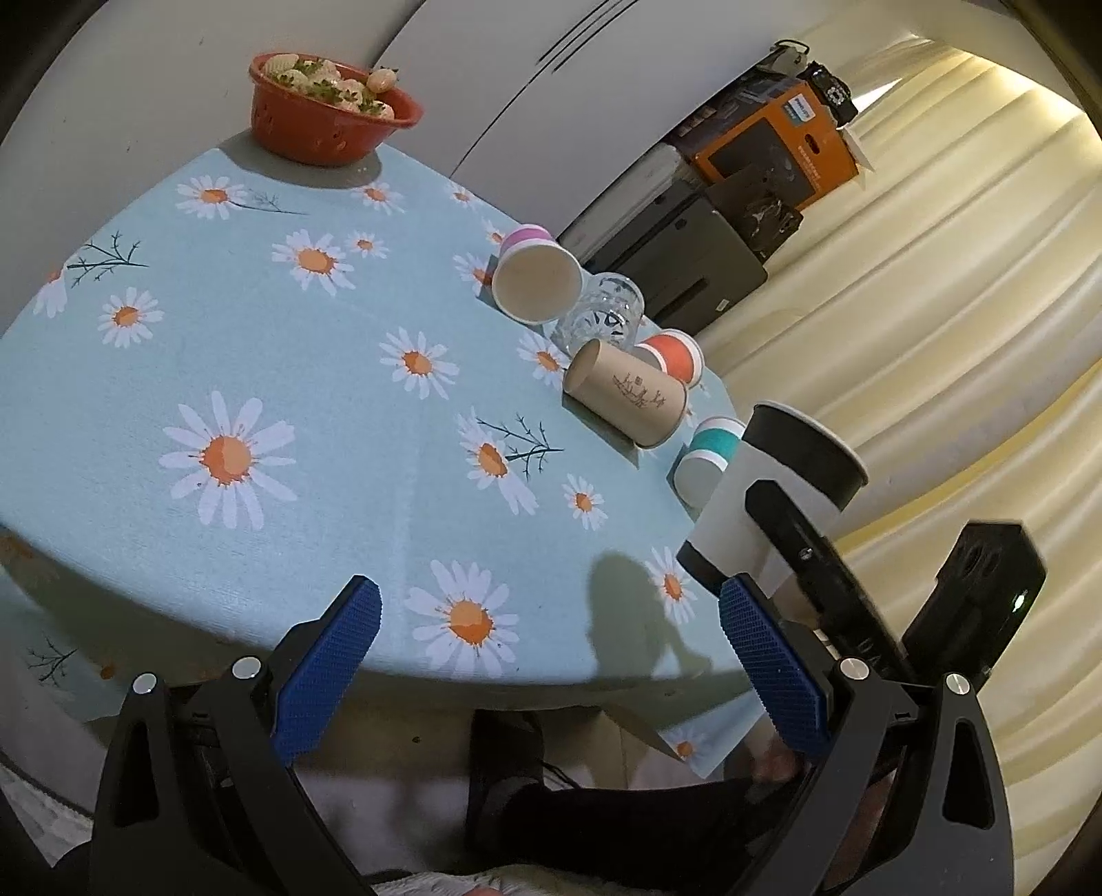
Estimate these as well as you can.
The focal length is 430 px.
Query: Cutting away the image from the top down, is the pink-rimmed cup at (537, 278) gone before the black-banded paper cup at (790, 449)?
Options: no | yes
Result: yes
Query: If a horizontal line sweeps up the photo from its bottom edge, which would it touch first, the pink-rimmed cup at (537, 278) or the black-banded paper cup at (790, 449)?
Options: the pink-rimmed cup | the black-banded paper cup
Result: the black-banded paper cup
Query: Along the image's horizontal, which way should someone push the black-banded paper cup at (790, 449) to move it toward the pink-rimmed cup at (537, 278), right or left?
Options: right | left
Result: left
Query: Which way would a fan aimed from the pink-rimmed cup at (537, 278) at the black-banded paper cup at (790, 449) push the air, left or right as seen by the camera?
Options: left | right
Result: right
